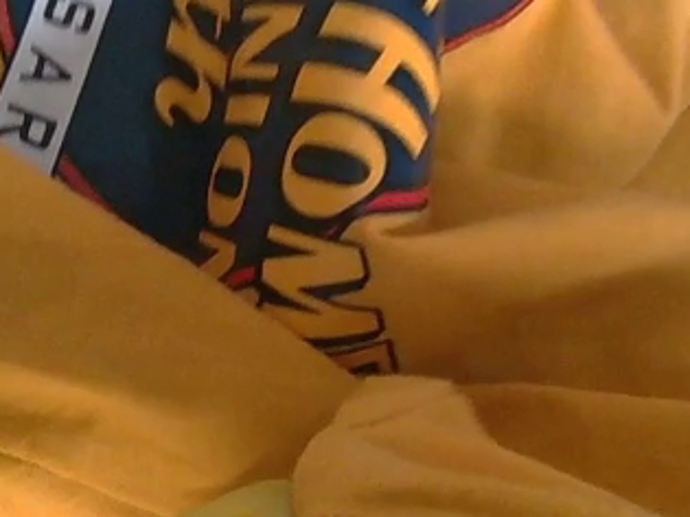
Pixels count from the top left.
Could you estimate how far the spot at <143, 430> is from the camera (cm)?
The camera is 13.3 cm from the spot at <143, 430>.
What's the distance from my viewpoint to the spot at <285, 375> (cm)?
I'd say 13.5 cm.
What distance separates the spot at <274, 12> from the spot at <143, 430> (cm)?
I'd say 8.7 cm.
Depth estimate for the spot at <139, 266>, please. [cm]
The camera is 14.0 cm from the spot at <139, 266>.
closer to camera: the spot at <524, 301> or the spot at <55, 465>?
the spot at <55, 465>
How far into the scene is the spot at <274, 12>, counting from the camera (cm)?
Somewhere near 16.9 cm.
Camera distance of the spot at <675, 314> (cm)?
About 16.7 cm.
